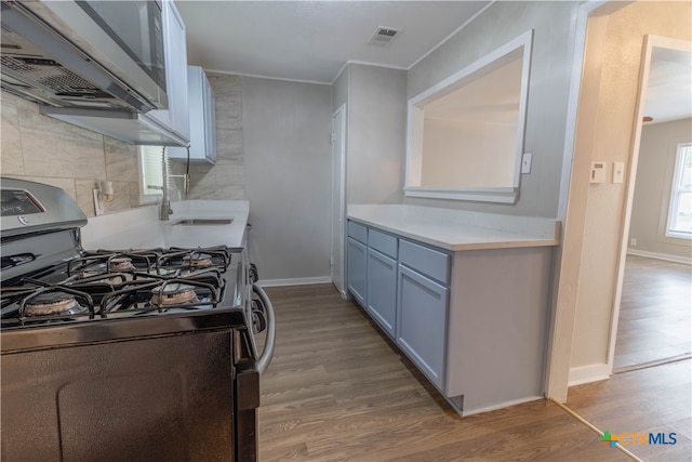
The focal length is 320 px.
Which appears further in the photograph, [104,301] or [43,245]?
[43,245]

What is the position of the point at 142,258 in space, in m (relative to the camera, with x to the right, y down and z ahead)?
(-0.63, 0.08, 0.97)

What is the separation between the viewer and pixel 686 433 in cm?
153

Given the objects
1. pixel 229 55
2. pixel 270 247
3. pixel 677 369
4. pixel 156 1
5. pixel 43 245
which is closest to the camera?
pixel 43 245

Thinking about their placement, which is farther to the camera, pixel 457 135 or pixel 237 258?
pixel 457 135

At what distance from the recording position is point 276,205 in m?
3.62

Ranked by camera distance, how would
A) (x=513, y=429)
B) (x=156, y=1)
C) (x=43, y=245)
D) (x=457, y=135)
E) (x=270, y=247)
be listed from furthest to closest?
(x=457, y=135) → (x=270, y=247) → (x=513, y=429) → (x=156, y=1) → (x=43, y=245)

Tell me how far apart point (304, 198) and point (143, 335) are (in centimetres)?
318

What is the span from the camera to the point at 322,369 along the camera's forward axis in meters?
2.04

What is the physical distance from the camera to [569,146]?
1.52 m

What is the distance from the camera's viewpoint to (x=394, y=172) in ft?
10.4

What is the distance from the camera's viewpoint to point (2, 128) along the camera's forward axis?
36.1 inches

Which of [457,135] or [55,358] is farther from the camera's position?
[457,135]

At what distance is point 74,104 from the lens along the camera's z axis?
3.47 ft

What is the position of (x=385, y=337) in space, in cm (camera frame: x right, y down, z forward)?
(31, 84, 249)

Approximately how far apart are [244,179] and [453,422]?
9.66 ft

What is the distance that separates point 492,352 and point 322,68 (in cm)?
289

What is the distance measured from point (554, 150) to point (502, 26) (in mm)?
911

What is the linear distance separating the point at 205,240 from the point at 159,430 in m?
0.96

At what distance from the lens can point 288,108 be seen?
139 inches

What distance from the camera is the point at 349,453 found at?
4.62 feet

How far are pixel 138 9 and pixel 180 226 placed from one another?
4.40 feet

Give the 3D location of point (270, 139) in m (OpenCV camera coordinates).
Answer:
(-0.84, -1.02, 3.52)
